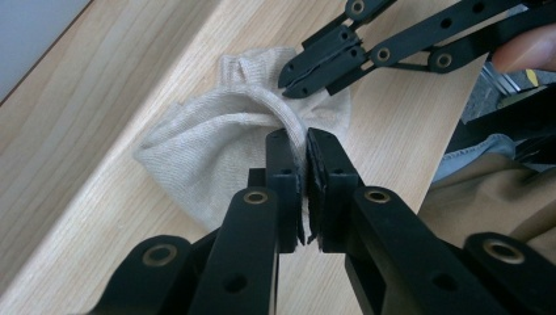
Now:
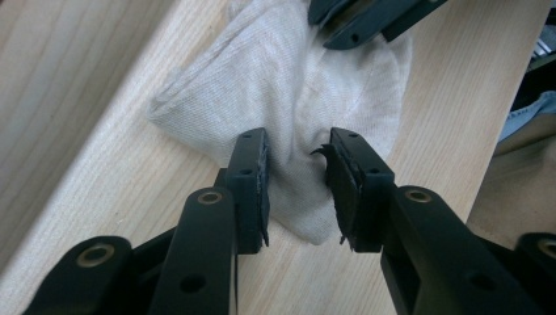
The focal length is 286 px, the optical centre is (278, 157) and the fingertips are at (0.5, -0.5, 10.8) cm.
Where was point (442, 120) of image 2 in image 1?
[387, 158]
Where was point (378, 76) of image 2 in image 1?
[328, 117]
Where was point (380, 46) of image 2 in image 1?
[325, 98]
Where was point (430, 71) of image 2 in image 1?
[379, 118]
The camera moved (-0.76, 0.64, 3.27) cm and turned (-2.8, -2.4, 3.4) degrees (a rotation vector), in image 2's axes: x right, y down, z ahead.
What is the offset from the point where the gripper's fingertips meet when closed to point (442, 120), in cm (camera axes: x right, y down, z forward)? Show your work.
Same point in image 1: (387, 158)
Lens distortion: small
With the camera's turn undone = (387, 158) rotated by (2.8, 2.4, -3.4) degrees = (401, 137)
Disparity in x = 401 - 442 = -41 px
Pixels from centre = 401 - 278 = 123 px
Depth = (focal length · move right - pixels from centre · move ahead) / disparity = (286 · (-0.76) - 123 · 3.27) / (-41) = (-217.36 - 402.21) / (-41) = -619.57 / (-41) = 15.1 cm
Right of the camera = (x - centre x) · depth / focal length = (442 - 278) · 15.1 / 286 = 8.7 cm
Down from the camera = (y - centre y) · depth / focal length = (120 - 157) · 15.1 / 286 = -2.0 cm
From the fingertips = (right, down, depth) - fingertips = (8.7, -2.0, 15.1) - (0.5, -0.5, 10.8) = (8.2, -1.5, 4.3) cm
Between the fingers? no
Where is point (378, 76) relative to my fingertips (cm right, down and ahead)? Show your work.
Same point in image 1: (328, 117)
Lens distortion: small
With the camera's turn undone = (328, 117) rotated by (2.8, 2.4, -3.4) degrees = (338, 99)
Disparity in x = 338 - 378 = -40 px
Pixels from centre = 338 - 278 = 60 px
Depth = (focal length · move right - pixels from centre · move ahead) / disparity = (286 · (-0.76) - 60 · 3.27) / (-40) = (-217.36 - 196.2) / (-40) = -413.56 / (-40) = 10.3 cm
Right of the camera = (x - centre x) · depth / focal length = (378 - 278) · 10.3 / 286 = 3.6 cm
Down from the camera = (y - centre y) · depth / focal length = (76 - 157) · 10.3 / 286 = -2.9 cm
From the fingertips = (right, down, depth) - fingertips = (3.6, -2.9, 10.3) - (0.5, -0.5, 10.8) = (3.1, -2.4, -0.5) cm
Between the fingers? no
